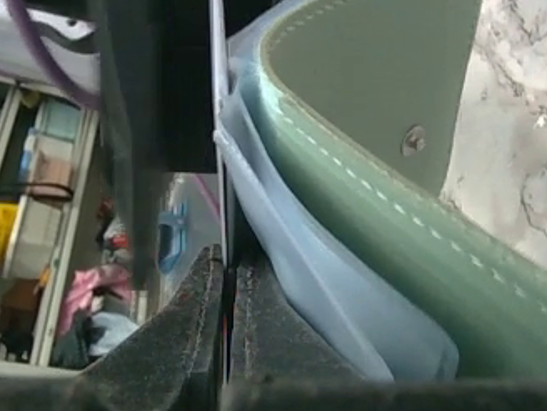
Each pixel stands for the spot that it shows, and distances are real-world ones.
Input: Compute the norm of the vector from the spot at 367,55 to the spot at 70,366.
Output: ~85.5 in
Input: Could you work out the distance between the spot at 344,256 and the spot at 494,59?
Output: ~11.3 in
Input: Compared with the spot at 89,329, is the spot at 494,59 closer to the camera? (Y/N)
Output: Y
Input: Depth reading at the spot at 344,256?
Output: ~4.4 in
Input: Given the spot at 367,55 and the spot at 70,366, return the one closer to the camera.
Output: the spot at 367,55
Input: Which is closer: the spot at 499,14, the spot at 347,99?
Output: the spot at 347,99
